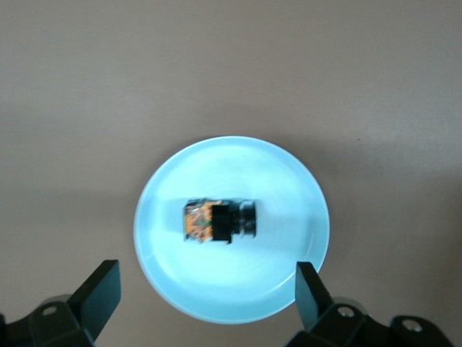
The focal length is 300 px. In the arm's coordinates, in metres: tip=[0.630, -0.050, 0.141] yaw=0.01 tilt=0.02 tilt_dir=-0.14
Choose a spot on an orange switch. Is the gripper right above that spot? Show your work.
Orange switch: at (218, 219)
Where the gripper would land: (212, 222)
Gap right in the picture ≈ 0.005 m
Gap up in the picture ≈ 0.003 m
Picture right, in the arm's axes = (cos(yaw), sin(yaw)) = (cos(0.01), sin(0.01)) = (1.000, 0.010)
Picture up, in the arm's axes = (-sin(yaw), cos(yaw)) = (-0.010, 1.000)
Move = gap right · picture right + gap up · picture up = 0.005 · (1.000, 0.010) + 0.003 · (-0.010, 1.000) = (0.005, 0.003) m
New position = tip + move = (0.630, -0.050) + (0.005, 0.003) = (0.635, -0.047) m
Length of the move = √(0.005² + 0.003²) = 0.006 m
Lined up (within 0.02 m)? 0.006 < 0.02, so yes
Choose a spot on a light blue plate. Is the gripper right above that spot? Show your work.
Light blue plate: at (166, 179)
Where the gripper would land: (212, 222)
Gap right in the picture ≈ -0.045 m
Gap up in the picture ≈ 0.037 m
Picture right, in the arm's axes = (cos(yaw), sin(yaw)) = (cos(0.01), sin(0.01)) = (1.000, 0.010)
Picture up, in the arm's axes = (-sin(yaw), cos(yaw)) = (-0.010, 1.000)
Move = gap right · picture right + gap up · picture up = -0.045 · (1.000, 0.010) + 0.037 · (-0.010, 1.000) = (-0.045, 0.037) m
New position = tip + move = (0.630, -0.050) + (-0.045, 0.037) = (0.585, -0.013) m
Length of the move = √((-0.045)² + 0.037²) = 0.058 m
Lined up (within 0.02 m)? 0.058 ≥ 0.02, so no
